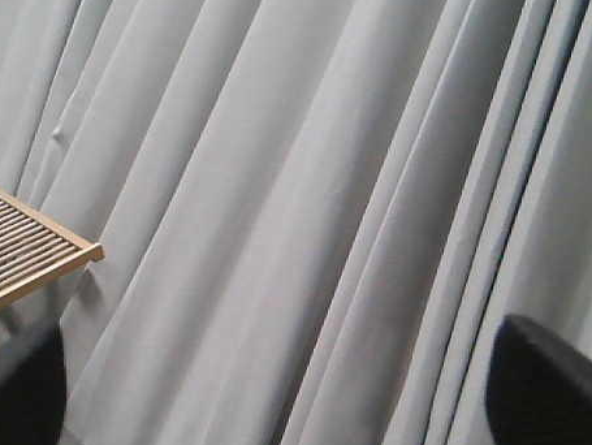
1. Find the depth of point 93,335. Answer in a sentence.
From the lens, point 93,335 is about 0.996 metres away.
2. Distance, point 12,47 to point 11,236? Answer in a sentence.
Point 11,236 lies at a distance from point 12,47 of about 0.514 metres.
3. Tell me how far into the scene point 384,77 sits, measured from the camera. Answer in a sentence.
The camera's distance to point 384,77 comes out to 0.786 metres.
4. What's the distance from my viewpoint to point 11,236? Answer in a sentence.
The depth of point 11,236 is 1.031 metres.
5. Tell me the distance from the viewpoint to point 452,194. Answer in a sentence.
Seen from the camera, point 452,194 lies at a depth of 0.731 metres.
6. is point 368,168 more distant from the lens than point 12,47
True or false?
False
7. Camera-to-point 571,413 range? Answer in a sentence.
In camera coordinates, point 571,413 has a depth of 0.090 metres.
